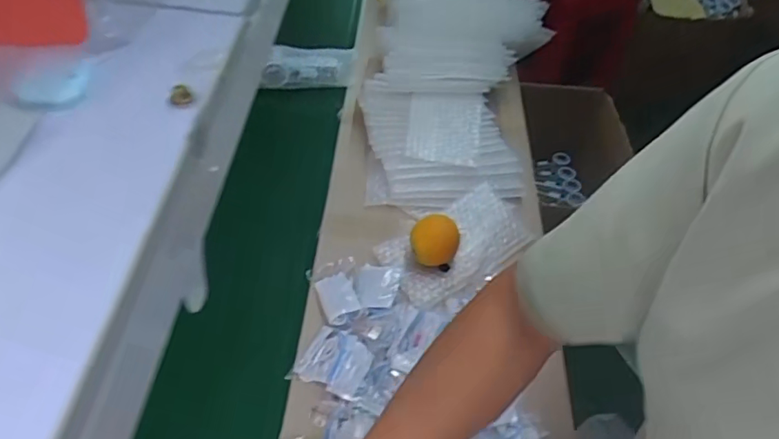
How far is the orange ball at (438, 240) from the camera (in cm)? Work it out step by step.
Edge pixels: (434, 213), (435, 267)
Actual span ≈ 7.6 cm
Span in pixels = √((435 - 434)² + (267 - 213)²) = 54 px
Focal length ≈ 520 px
Depth = focal length · actual span / span in pixels = 520 · 7.6 / 54 = 73.2 cm
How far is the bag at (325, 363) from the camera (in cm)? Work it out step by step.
Edge pixels: (304, 351), (365, 376)
Actual span ≈ 8.0 cm
Span in pixels = √((365 - 304)² + (376 - 351)²) = 66 px
Depth = focal length · actual span / span in pixels = 520 · 8.0 / 66 = 63.0 cm
